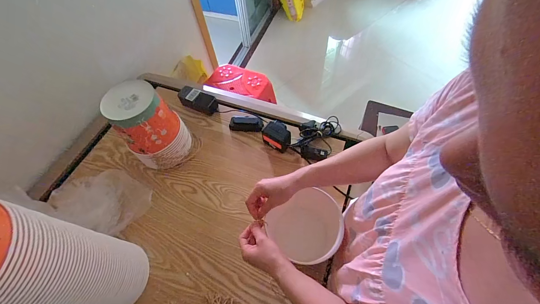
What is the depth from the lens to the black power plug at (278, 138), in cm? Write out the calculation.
Opposite edges: (263, 127), (290, 143)
Actual size parallel to the image plane ≈ 9.3 cm
Size in pixels = √((290 − 263)² + (143 − 127)²) = 31 px
Focal length ≈ 240 px
Depth = focal length × actual size ÷ size in pixels = 240 × 9.3 ÷ 31 = 72.0 cm
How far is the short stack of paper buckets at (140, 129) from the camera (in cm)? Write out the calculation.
Opposite edges: (116, 85), (179, 164)
Actual size parallel to the image plane ≈ 27.9 cm
Size in pixels = √((179 − 116)² + (164 − 85)²) = 101 px
Depth = focal length × actual size ÷ size in pixels = 240 × 27.9 ÷ 101 = 66.3 cm
